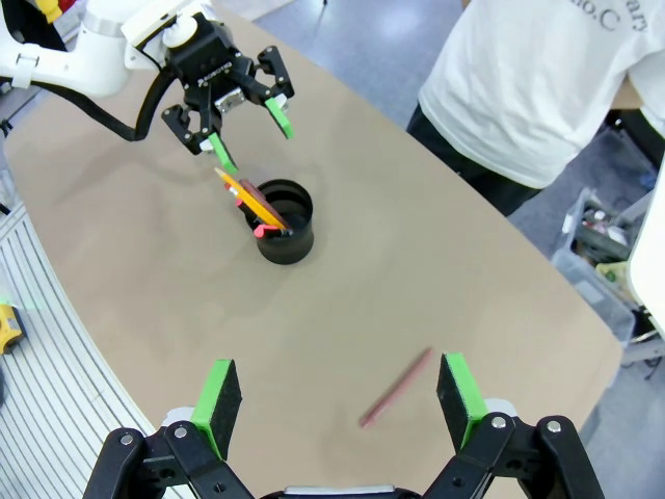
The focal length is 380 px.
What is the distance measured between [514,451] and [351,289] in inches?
17.28

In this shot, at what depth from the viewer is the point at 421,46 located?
199.3cm

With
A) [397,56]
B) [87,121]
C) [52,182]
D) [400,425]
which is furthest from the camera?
[397,56]

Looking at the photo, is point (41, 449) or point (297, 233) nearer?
point (297, 233)

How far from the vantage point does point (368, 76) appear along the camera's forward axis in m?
1.880

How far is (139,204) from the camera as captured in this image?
55.2 cm

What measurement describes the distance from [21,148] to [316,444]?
2.678 feet

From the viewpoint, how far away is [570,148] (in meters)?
0.594

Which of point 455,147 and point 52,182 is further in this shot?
point 455,147

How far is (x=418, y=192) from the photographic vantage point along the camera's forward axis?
0.573m

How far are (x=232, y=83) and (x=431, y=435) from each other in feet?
1.628

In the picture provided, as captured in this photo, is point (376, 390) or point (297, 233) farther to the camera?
point (376, 390)

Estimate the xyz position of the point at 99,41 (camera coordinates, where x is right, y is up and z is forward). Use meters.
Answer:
(-0.266, 0.248, 0.320)

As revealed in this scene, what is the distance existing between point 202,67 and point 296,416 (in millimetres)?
431

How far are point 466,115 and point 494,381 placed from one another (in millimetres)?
477

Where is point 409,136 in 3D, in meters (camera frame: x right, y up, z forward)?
(0.131, 0.206, 0.606)

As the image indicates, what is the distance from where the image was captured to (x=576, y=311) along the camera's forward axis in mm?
519

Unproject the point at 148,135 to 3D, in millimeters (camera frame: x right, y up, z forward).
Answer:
(-329, 220, 595)

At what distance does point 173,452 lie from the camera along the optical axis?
9.0 cm

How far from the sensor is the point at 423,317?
20.13 inches

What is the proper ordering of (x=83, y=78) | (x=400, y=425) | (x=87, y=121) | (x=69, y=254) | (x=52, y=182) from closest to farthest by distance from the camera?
(x=83, y=78), (x=400, y=425), (x=69, y=254), (x=52, y=182), (x=87, y=121)

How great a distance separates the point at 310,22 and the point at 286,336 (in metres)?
2.208

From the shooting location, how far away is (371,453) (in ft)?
1.479
